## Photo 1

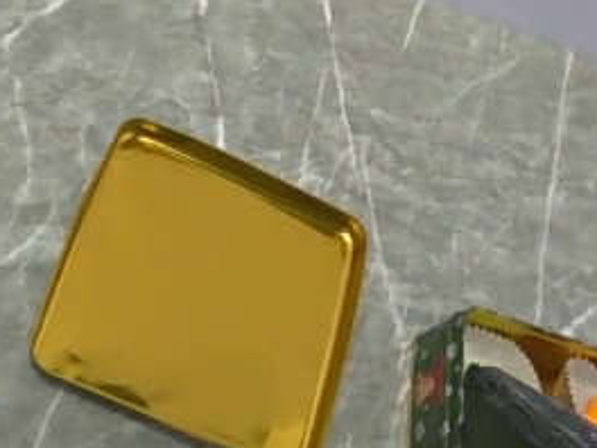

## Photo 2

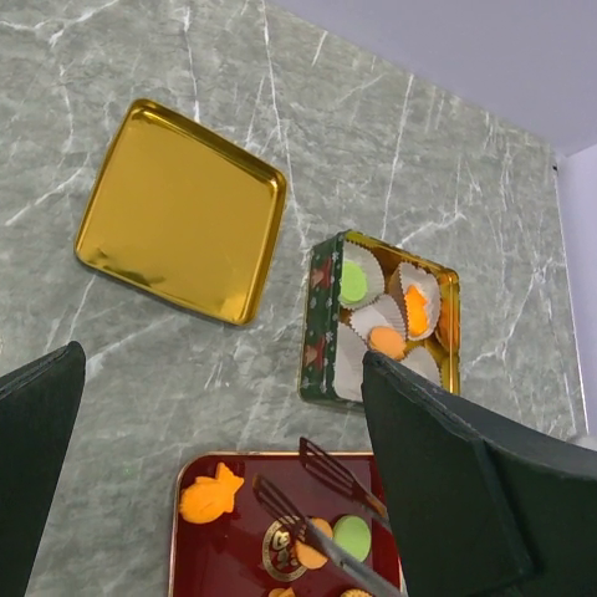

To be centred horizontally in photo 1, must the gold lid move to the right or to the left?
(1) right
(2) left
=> 1
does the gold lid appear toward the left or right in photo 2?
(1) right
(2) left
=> 2
